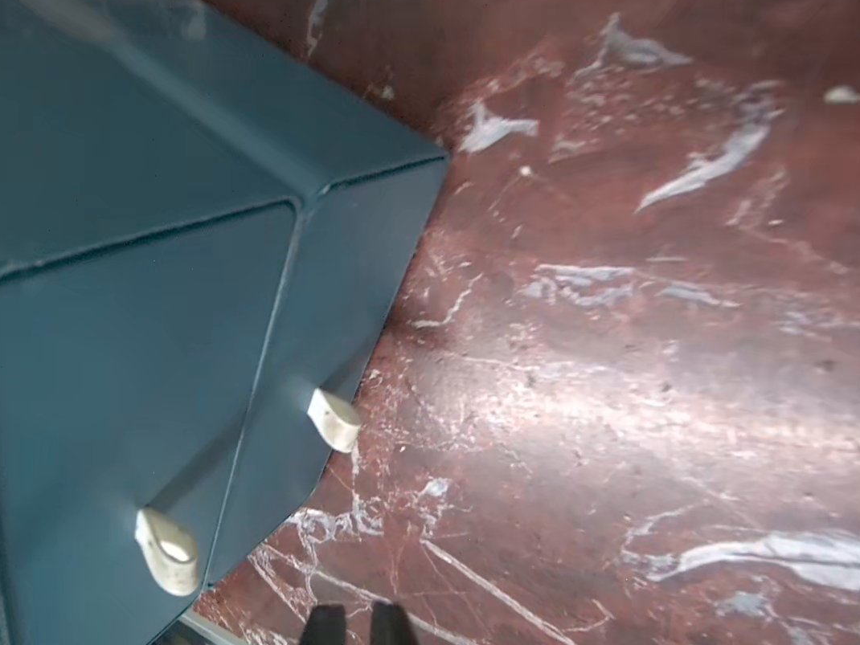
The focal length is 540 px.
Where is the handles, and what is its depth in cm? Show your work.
Pixel: (167, 544)
Edges: (151, 508), (189, 595)
Span in the image = sqrt((189 - 151)^2 + (595 - 508)^2) = 95 px
Actual span ≈ 2.5 cm
Depth = focal length * actual span / span in the image = 540 * 2.5 / 95 = 14.2 cm
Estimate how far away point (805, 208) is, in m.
0.134
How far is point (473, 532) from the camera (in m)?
0.235
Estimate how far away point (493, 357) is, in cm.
20.1
